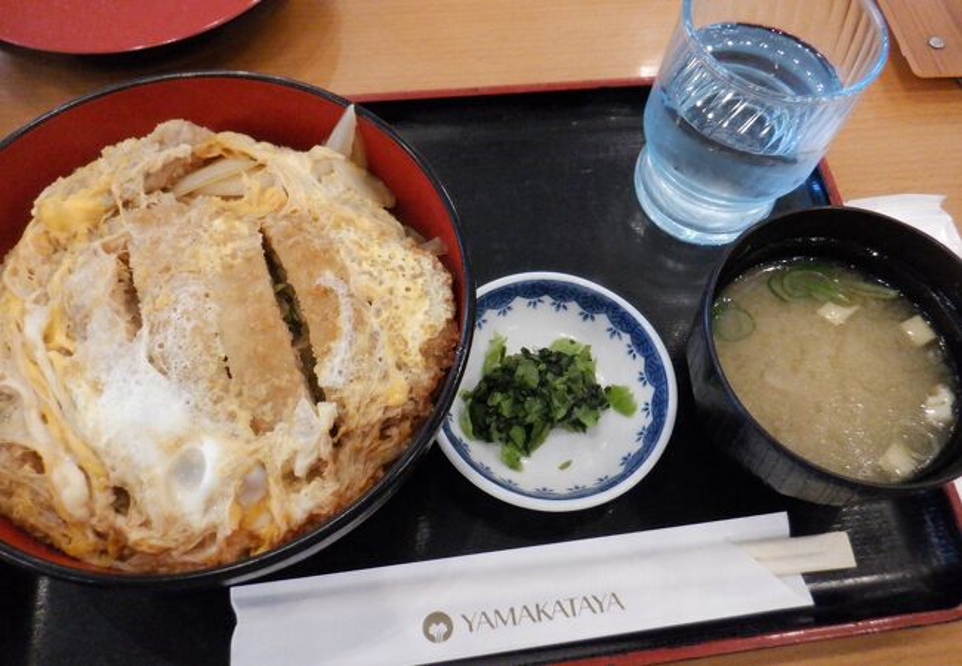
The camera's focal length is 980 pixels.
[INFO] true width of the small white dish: 9 centimeters
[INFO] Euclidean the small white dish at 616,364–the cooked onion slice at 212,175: 17 centimeters
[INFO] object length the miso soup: 10 centimeters
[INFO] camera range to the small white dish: 39 centimeters
